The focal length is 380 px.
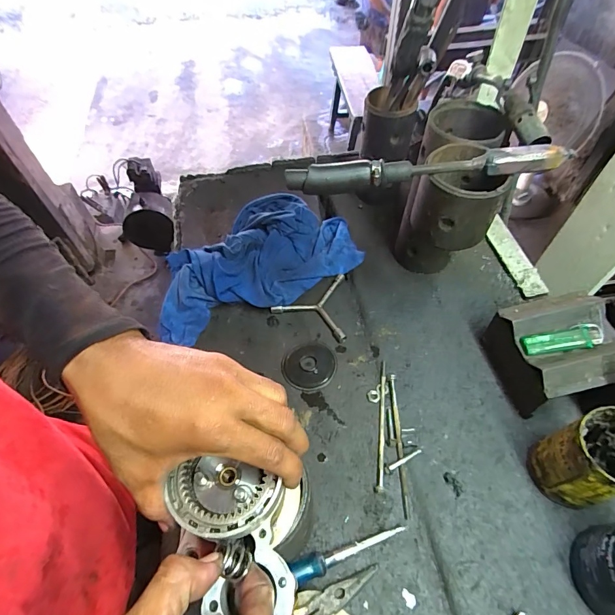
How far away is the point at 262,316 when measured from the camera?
1.971 feet

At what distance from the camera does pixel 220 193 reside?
2.556 feet

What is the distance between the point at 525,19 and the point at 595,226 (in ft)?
1.089

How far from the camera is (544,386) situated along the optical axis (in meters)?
0.422

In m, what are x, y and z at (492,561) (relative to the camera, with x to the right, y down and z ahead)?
(0.192, 0.264, 0.395)

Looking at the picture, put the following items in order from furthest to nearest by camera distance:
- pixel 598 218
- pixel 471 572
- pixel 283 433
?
pixel 598 218
pixel 471 572
pixel 283 433

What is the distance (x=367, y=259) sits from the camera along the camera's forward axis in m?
0.642

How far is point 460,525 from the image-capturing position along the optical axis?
0.413 metres

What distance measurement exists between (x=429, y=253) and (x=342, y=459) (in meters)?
0.326

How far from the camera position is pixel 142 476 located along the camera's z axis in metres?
0.235

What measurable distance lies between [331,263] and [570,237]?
0.428 m

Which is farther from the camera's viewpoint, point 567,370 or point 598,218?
point 598,218

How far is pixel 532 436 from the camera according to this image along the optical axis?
0.468 m

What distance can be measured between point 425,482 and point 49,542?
1.238 ft

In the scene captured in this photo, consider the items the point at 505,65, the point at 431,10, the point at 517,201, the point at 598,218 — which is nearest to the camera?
the point at 431,10

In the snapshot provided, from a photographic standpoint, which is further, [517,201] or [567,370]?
[517,201]

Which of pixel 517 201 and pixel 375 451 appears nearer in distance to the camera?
pixel 375 451

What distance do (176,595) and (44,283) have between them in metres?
0.206

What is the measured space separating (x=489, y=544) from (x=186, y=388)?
14.85 inches

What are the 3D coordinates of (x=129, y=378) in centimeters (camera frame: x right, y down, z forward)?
(-10.6, 4.3, 22.6)

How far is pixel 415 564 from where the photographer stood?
40.0 centimetres

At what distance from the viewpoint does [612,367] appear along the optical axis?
1.398 ft

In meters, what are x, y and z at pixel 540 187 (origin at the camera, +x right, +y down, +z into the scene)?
(1.217, -0.626, 2.034)
